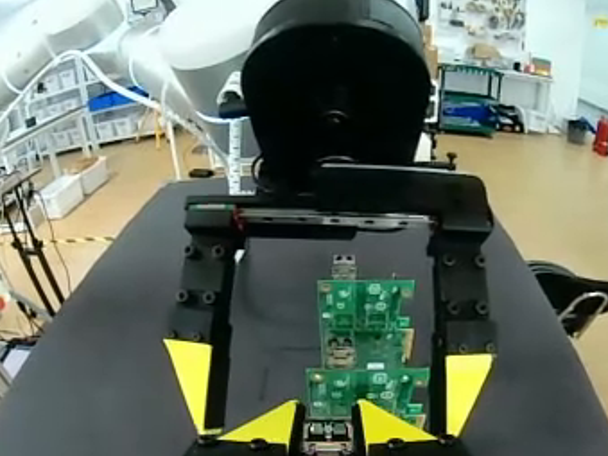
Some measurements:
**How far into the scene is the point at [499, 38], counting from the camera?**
352.8 cm

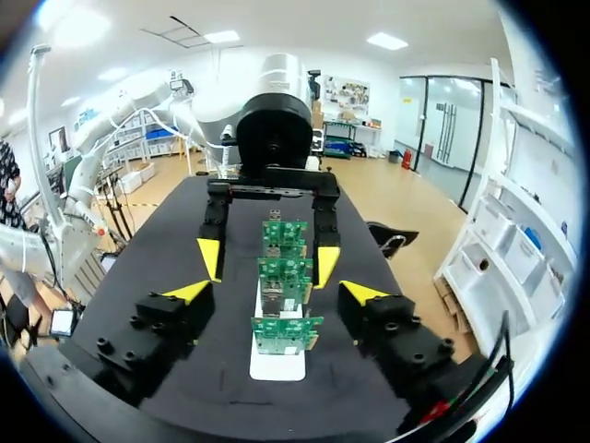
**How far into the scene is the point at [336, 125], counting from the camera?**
384.8 cm

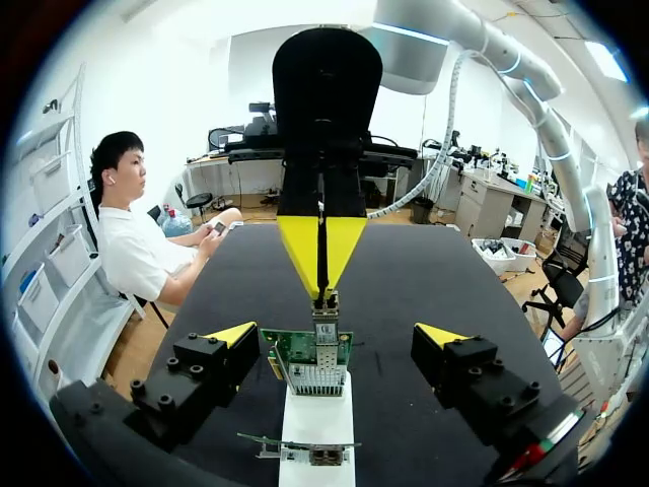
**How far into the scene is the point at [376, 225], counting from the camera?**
60.6 cm

